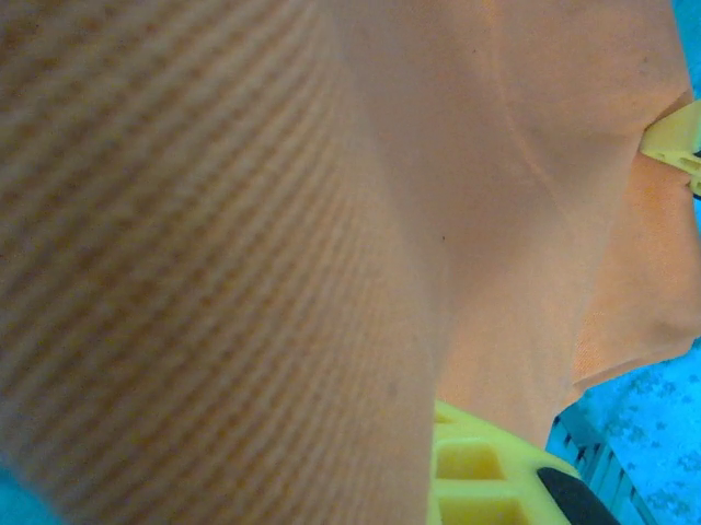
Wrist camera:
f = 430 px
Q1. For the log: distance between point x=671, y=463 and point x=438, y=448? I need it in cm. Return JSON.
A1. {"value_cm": 67.5}

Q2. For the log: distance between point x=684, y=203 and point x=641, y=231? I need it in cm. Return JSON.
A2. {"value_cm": 2.7}

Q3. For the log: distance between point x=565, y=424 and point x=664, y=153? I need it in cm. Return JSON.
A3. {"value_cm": 47.1}

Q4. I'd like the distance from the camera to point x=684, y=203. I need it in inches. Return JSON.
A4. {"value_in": 9.8}

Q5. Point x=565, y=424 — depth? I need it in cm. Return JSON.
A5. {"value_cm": 59.0}

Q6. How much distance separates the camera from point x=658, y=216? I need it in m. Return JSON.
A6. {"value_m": 0.251}

